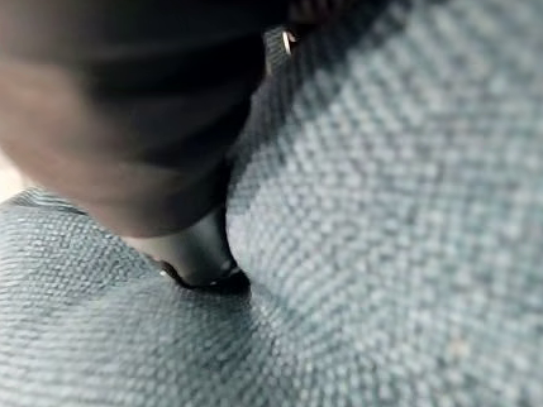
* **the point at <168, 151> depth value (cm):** 7.2
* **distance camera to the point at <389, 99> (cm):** 6.2
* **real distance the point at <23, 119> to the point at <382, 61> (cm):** 5.6
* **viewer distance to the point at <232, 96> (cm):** 6.7
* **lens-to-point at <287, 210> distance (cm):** 7.5
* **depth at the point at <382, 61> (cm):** 6.1
